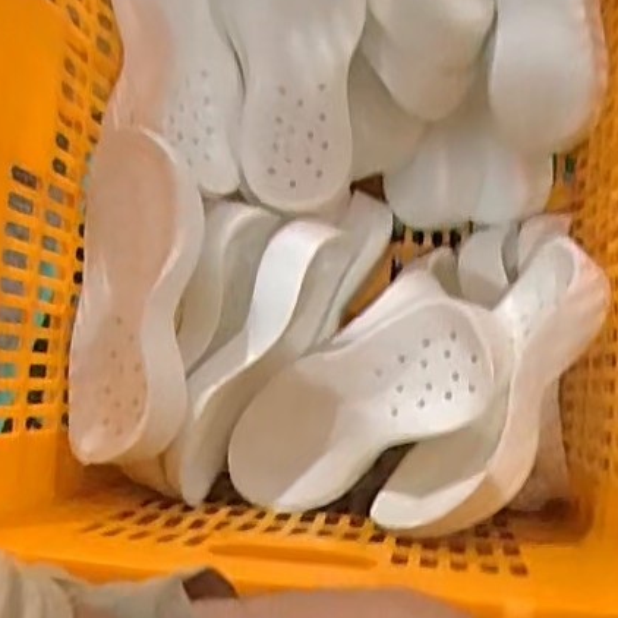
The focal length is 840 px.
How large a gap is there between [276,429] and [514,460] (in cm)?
20.8

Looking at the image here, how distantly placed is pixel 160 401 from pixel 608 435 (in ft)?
1.176

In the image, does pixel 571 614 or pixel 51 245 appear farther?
pixel 51 245

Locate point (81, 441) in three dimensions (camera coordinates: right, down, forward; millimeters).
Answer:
(-181, 105, 672)

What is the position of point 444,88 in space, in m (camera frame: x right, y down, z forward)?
(0.123, -0.199, 0.763)

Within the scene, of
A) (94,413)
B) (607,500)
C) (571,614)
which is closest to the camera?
(571,614)

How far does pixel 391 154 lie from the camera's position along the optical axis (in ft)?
2.601

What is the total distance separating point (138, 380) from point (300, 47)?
309mm

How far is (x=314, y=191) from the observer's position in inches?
28.61

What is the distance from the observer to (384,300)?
0.703 meters

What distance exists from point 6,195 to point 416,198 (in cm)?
39.9

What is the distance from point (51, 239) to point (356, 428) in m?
0.283

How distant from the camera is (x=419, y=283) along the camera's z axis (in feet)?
2.288

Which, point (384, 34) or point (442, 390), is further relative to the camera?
point (384, 34)

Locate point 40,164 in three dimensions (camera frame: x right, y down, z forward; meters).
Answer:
(-0.199, -0.106, 0.634)

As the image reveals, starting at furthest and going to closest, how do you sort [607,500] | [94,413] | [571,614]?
[94,413], [607,500], [571,614]

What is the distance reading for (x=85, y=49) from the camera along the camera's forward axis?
687 mm

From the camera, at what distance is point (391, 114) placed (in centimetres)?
75.6

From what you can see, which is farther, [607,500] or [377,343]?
[377,343]

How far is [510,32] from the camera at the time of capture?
72.6cm

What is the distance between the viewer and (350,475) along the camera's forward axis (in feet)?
2.262

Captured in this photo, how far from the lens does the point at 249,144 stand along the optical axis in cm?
73.2

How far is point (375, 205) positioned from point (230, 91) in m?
0.196
